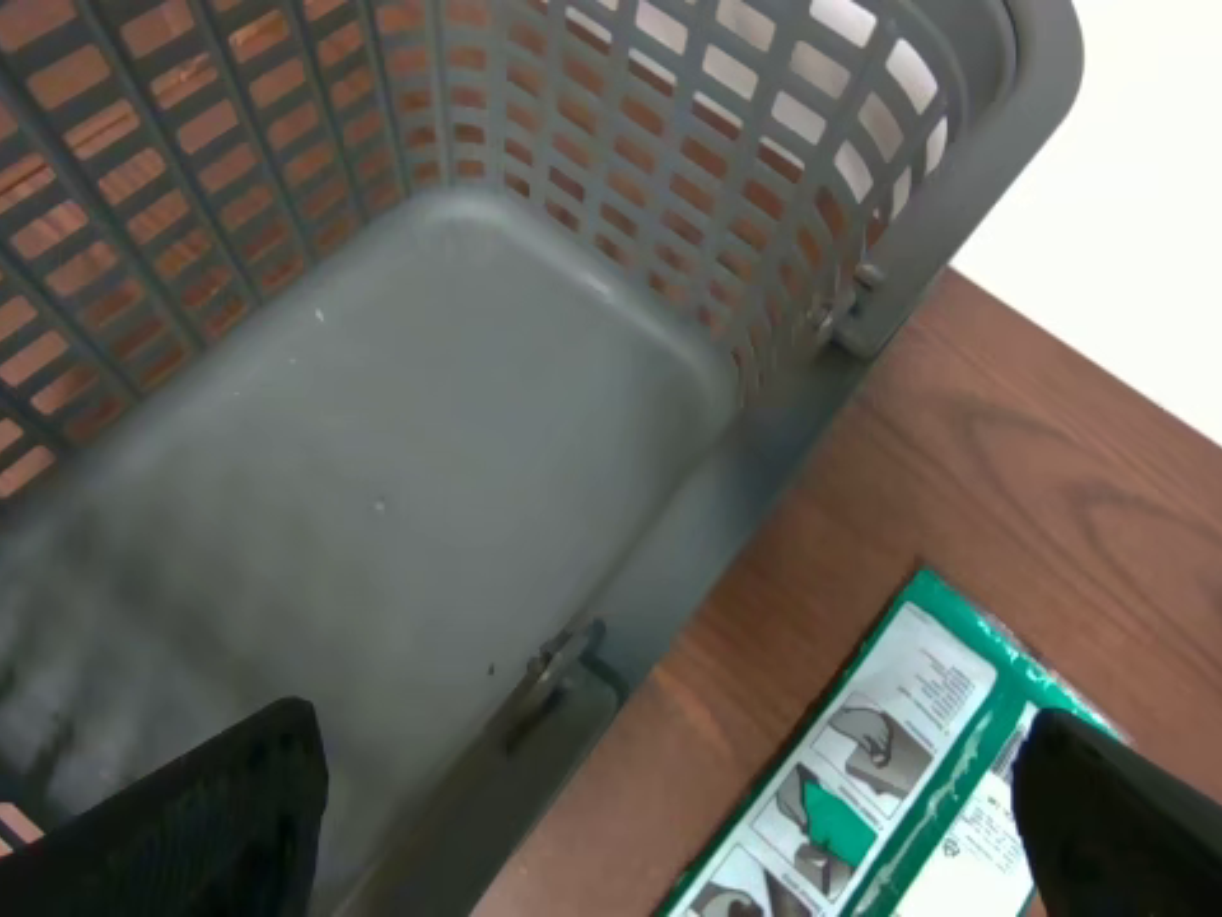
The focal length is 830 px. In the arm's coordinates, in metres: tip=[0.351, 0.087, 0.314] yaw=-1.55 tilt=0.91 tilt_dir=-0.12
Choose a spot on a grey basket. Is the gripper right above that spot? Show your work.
Grey basket: at (492, 383)
Going straight down, the gripper lands at: (544, 826)
Offset right in the picture ~ -0.046 m
Offset up in the picture ~ 0.227 m
Picture right, in the arm's axes = (cos(yaw), sin(yaw)) = (cos(-1.55), sin(-1.55)) = (0.021, -1.000)
Picture up, in the arm's axes = (-sin(yaw), cos(yaw)) = (1.000, 0.021)
Move = offset right * picture right + offset up * picture up = -0.046 * (0.021, -1.000) + 0.227 * (1.000, 0.021) = (0.226, 0.051) m
Target = tip + move = (0.351, 0.087) + (0.226, 0.051) = (0.577, 0.138) m
Length of the move = sqrt(0.226**2 + 0.051**2) = 0.232 m
Lined up (within 0.02 m)? 0.232 >= 0.02, so no
